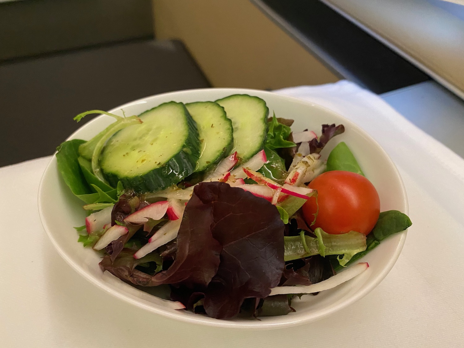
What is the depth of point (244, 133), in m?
0.158
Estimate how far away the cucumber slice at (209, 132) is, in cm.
15.1
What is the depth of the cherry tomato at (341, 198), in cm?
13.2
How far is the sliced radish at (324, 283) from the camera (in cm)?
12.0
